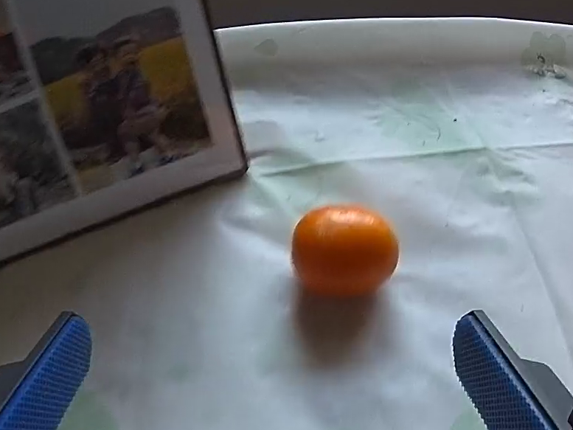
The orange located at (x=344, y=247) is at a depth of 16 centimetres.
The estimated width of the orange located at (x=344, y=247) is 4 centimetres.
